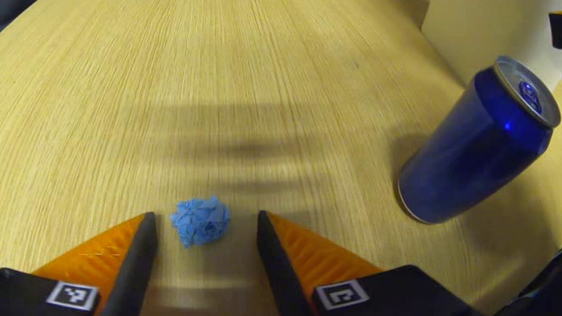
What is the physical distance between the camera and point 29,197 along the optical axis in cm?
12.6

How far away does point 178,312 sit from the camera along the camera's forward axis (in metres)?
0.12

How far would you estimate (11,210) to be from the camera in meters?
0.12

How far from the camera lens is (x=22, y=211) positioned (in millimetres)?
120

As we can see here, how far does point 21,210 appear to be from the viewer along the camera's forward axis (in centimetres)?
12.1

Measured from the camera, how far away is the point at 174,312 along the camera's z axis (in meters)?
0.12
